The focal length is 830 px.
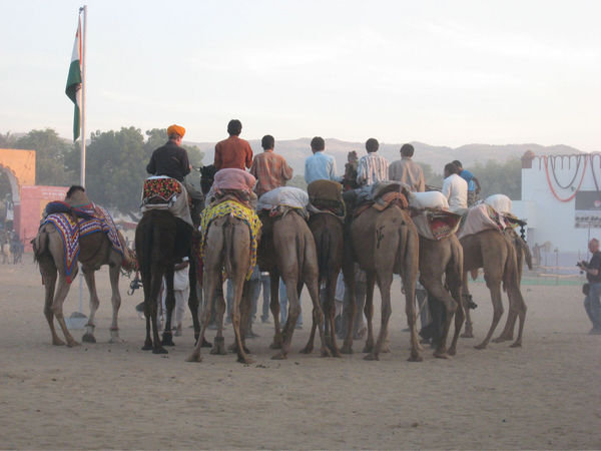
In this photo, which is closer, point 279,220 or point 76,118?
point 279,220

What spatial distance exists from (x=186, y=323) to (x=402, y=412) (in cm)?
1012

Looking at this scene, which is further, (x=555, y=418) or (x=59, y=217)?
(x=59, y=217)

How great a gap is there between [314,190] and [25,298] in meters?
14.2

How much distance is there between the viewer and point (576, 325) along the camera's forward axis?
19.2 m

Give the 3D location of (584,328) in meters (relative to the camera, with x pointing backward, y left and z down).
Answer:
(-18.47, -6.33, 2.29)

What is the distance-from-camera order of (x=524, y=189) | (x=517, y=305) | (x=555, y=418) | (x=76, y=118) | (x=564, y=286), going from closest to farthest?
(x=555, y=418)
(x=517, y=305)
(x=76, y=118)
(x=564, y=286)
(x=524, y=189)

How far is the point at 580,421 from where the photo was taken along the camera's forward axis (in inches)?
299

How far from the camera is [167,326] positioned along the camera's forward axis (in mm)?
12312

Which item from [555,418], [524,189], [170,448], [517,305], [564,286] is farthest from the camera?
[524,189]

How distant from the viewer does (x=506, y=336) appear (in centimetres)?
1383

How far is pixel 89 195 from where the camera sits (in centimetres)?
7188

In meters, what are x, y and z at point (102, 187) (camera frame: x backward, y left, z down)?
(-72.44, 17.29, -3.28)

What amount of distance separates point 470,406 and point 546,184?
167ft

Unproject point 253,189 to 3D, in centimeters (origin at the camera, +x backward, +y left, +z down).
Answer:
(-1225, 69, -53)

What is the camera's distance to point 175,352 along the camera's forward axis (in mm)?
11789

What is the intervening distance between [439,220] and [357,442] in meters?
5.54

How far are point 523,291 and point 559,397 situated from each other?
23.7m

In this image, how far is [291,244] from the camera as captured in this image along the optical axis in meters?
11.0

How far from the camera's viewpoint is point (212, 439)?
263 inches

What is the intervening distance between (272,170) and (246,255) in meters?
2.03

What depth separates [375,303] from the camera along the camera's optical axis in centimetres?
2562
